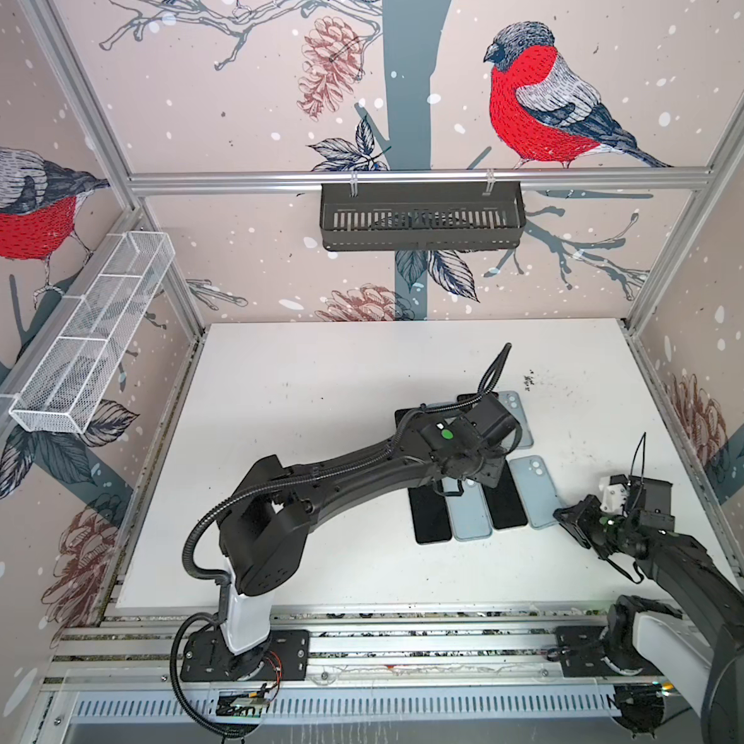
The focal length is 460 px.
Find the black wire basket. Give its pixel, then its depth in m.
(426, 219), 1.091 m
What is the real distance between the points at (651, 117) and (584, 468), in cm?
72.0
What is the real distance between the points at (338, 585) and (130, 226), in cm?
83.2
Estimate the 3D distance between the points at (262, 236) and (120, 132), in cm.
33.4
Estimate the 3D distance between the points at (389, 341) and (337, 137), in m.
0.509
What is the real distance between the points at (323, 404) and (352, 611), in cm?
45.2
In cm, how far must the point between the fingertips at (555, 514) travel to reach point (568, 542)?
5.5
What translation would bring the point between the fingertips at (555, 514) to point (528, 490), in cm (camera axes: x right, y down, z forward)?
-3.4, -3.1, 6.2
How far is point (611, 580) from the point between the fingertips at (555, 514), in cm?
14.1
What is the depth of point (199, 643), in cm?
75.3
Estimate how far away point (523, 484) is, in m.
0.954
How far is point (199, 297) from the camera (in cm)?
122.5
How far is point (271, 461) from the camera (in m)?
0.495
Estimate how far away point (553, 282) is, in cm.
121.0
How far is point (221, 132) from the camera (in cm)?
90.6
